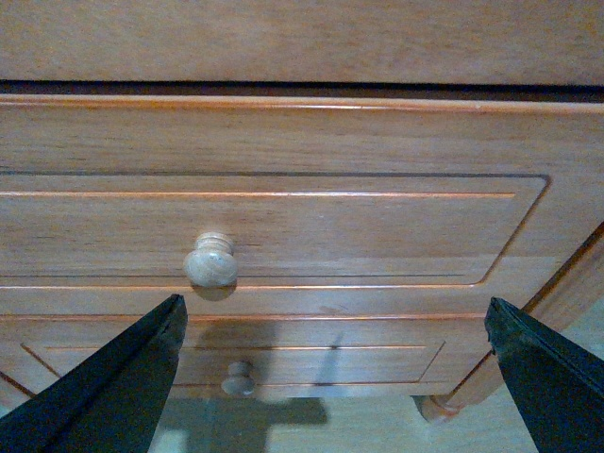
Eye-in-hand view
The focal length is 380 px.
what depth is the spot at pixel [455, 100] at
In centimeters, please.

Depth: 12.6 cm.

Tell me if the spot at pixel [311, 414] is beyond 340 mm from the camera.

Yes.

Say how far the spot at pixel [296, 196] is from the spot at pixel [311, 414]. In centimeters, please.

They're about 37.0 cm apart.

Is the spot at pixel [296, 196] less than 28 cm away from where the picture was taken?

Yes.

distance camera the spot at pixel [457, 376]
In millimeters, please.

That's 306 mm.

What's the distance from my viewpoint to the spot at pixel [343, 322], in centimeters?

23.1 cm from the camera.

